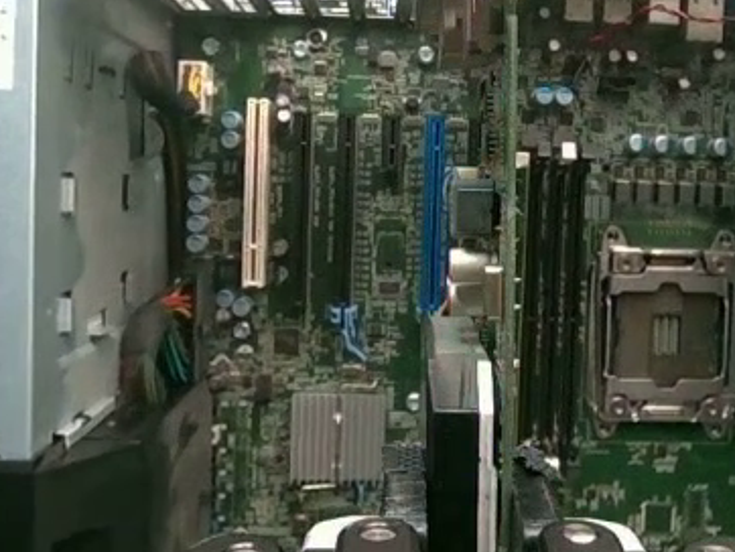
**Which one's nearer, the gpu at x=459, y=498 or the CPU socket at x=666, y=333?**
the gpu

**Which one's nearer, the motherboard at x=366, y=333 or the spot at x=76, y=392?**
the spot at x=76, y=392

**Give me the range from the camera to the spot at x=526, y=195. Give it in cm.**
37 centimetres

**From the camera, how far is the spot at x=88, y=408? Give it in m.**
0.29 metres

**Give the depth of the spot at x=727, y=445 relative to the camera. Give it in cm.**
39 centimetres

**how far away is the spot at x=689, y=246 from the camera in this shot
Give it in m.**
0.38 metres

